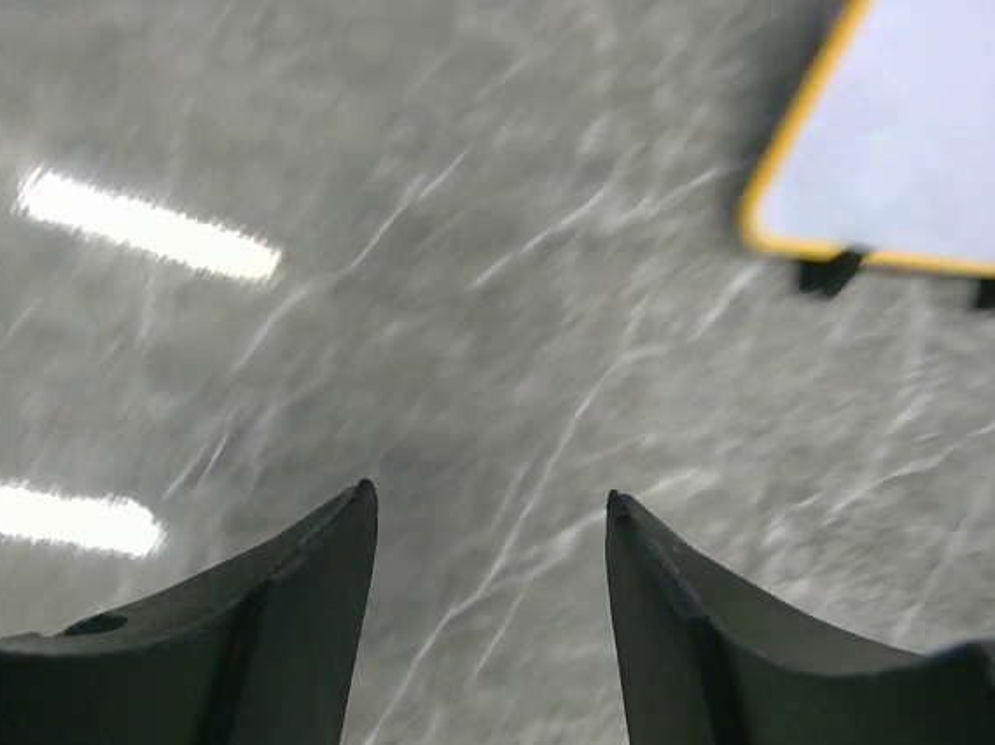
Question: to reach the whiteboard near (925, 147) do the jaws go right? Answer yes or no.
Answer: yes

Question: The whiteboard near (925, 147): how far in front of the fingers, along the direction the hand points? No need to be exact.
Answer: 22 centimetres

